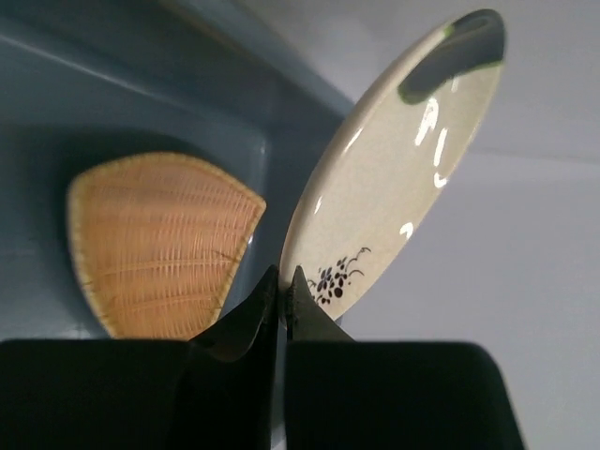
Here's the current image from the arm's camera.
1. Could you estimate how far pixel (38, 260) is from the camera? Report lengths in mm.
The camera is 267 mm from pixel (38, 260).
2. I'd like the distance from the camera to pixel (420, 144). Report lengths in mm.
Pixel (420, 144) sits about 184 mm away.
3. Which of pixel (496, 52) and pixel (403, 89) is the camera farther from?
Pixel (496, 52), it's more distant.
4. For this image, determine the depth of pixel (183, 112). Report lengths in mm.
Roughly 347 mm from the viewpoint.
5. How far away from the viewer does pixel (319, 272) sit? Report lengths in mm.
Estimated at 170 mm.
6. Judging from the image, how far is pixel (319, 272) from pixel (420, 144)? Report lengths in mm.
82 mm
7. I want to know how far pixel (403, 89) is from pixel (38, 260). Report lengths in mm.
About 275 mm.
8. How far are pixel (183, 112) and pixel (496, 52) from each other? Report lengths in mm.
They're about 272 mm apart.
